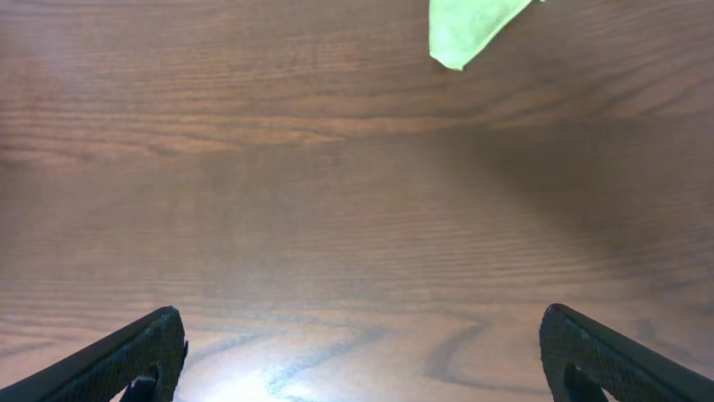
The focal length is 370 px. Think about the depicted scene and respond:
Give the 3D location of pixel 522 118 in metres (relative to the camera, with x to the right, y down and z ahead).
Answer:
(0.159, -0.079, 0.352)

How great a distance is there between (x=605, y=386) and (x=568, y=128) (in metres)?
0.332

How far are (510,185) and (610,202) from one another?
0.087 m

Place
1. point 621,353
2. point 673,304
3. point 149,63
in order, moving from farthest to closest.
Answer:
point 149,63, point 673,304, point 621,353

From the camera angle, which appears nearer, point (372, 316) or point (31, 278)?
point (372, 316)

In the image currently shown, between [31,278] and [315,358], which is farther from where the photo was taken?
[31,278]

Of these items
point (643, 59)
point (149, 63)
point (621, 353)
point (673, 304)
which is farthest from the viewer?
point (149, 63)

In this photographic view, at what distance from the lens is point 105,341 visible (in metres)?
0.073

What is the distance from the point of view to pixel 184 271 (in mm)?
349

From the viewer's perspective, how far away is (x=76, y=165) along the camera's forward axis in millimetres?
388

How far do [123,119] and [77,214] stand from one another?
10.9 cm

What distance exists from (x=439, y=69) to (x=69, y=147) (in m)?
0.403

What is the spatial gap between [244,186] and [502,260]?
9.87 inches

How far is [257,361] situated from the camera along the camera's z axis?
32.3 centimetres

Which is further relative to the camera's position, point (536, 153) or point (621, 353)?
point (536, 153)

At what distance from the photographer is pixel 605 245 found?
317mm

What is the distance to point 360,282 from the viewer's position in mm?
330

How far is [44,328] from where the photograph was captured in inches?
13.73

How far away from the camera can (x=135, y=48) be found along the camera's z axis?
418 mm

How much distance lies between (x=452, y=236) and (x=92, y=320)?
347mm

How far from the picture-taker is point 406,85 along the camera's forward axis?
373 millimetres

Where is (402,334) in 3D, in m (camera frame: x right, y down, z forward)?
(0.039, 0.114, 0.316)

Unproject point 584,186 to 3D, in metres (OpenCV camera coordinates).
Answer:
(0.205, -0.013, 0.331)
